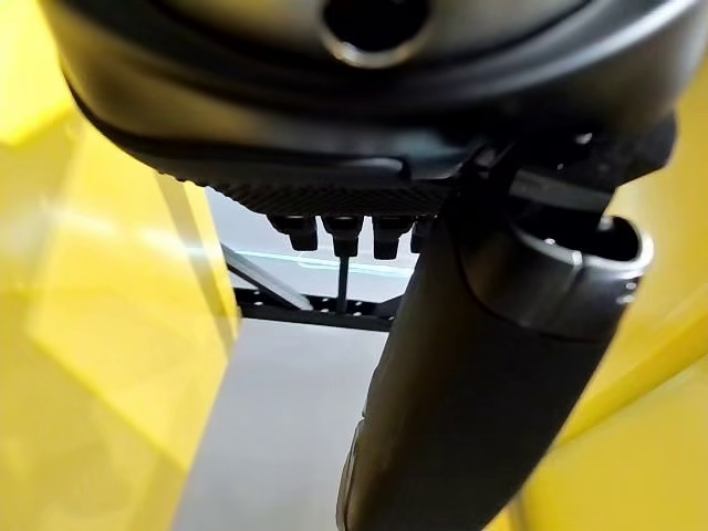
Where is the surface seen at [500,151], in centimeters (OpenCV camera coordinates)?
(2.2, -2.2, 5.7)

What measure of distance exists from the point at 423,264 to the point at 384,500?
2.50 inches

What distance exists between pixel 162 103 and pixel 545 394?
81mm

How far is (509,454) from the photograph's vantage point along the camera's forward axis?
7.1 centimetres

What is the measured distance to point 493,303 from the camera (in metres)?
0.059

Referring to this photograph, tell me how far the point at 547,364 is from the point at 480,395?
0.045 ft

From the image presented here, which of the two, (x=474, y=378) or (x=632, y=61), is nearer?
(x=632, y=61)

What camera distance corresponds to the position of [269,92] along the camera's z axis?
0.163 ft

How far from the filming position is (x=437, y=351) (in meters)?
0.067

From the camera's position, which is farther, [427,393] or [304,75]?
[427,393]

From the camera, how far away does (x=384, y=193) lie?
0.072m

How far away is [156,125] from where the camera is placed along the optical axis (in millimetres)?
54

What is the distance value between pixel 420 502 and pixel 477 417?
0.108ft

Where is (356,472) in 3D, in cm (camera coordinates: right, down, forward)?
(-0.4, 5.6, 9.6)

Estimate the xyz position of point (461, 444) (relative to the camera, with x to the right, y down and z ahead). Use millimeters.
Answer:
(20, 36, 72)

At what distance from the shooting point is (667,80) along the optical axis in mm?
47

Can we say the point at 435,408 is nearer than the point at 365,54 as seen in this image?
No

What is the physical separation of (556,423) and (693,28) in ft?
0.214

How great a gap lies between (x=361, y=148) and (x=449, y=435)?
61 mm

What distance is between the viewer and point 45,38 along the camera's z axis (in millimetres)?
177

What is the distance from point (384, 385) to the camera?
8.2cm
